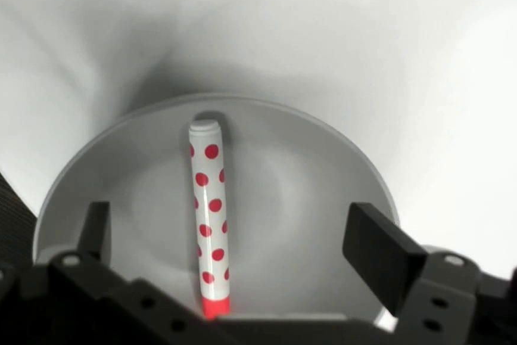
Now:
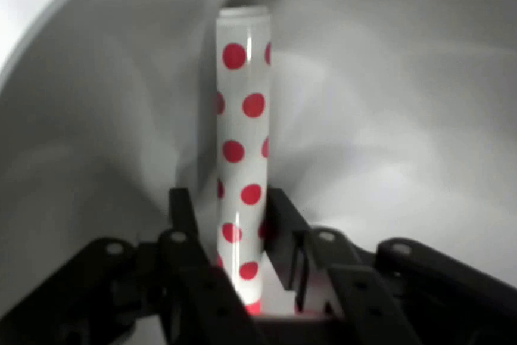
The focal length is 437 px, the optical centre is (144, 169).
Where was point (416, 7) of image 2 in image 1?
[287, 123]
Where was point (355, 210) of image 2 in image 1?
[272, 236]
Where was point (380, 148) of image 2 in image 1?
[285, 197]
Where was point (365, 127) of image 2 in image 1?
[274, 184]
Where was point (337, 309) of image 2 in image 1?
on the gripper
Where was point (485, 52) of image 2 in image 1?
[326, 150]
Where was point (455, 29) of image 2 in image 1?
[310, 136]
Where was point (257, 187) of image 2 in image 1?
moved
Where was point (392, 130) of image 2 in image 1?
[291, 186]
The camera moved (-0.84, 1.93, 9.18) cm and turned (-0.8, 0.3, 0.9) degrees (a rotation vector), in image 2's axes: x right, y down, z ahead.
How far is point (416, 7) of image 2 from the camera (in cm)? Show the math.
Same point in image 1: (287, 123)
Lens distortion: small
With the camera's turn undone = (287, 123) rotated by (0.8, -0.3, -0.9) degrees = (284, 115)
Shift in x = 284 - 416 = -132 px
Pixels from centre = 284 - 144 = 140 px
Depth = (focal length · move right - pixels from centre · move ahead) / shift = (437 · (-0.84) - 140 · 9.18) / (-132) = (-367.08 - 1285.2) / (-132) = -1652.28 / (-132) = 12.5 cm
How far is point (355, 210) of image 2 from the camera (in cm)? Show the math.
Same point in image 1: (272, 236)
Lens distortion: small
With the camera's turn undone = (272, 236) rotated by (0.8, -0.3, -0.9) degrees = (270, 228)
Shift in x = 270 - 355 = -85 px
Pixels from centre = 270 - 144 = 126 px
Depth = (focal length · move right - pixels from centre · move ahead) / shift = (437 · (-0.84) - 126 · 9.18) / (-85) = (-367.08 - 1156.68) / (-85) = -1523.76 / (-85) = 17.9 cm
